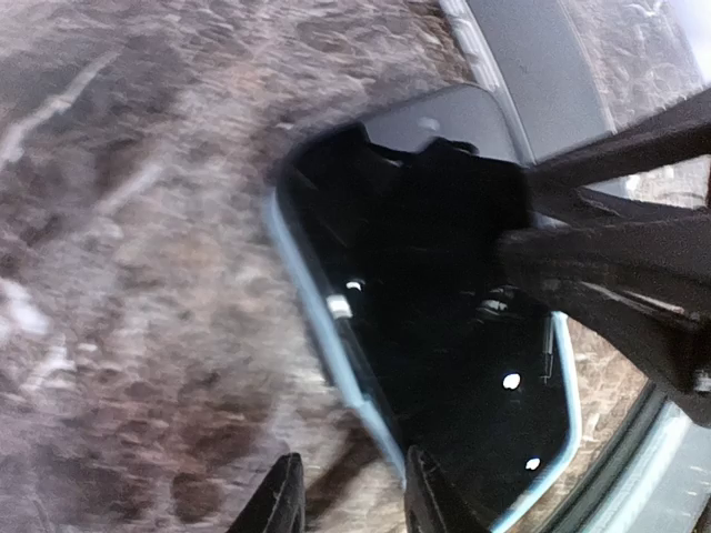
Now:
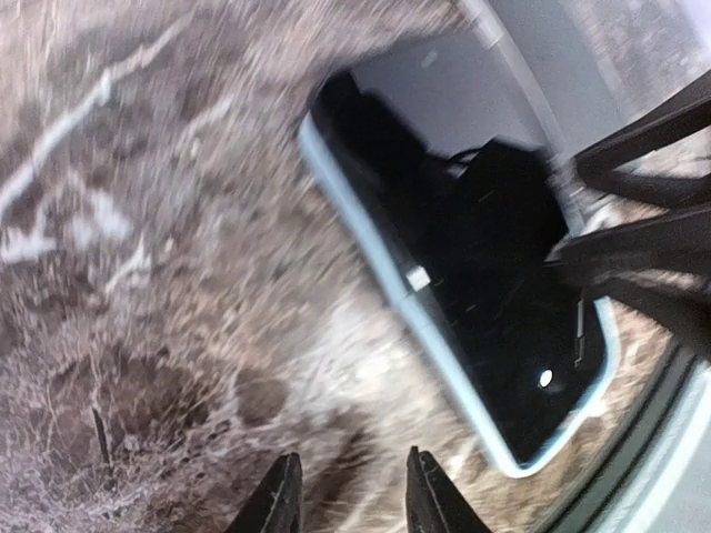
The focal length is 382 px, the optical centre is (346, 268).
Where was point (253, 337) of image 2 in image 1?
[188, 444]
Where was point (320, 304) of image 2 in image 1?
[259, 412]
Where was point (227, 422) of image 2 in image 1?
[165, 519]
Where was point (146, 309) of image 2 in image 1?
[74, 412]
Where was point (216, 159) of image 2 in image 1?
[141, 245]
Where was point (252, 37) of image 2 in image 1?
[192, 79]
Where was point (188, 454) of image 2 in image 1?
out of view
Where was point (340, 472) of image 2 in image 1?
out of view
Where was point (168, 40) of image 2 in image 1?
[88, 83]
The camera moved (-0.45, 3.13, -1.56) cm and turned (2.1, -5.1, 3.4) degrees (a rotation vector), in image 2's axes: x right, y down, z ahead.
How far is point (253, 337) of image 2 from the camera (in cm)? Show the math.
Same point in image 1: (188, 444)
Lens distortion: too large to triangulate
Depth by eye: about 10.2 cm
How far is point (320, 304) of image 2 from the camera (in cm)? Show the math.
Same point in image 1: (259, 412)
Lens distortion: too large to triangulate
Depth by eye: about 10.8 cm
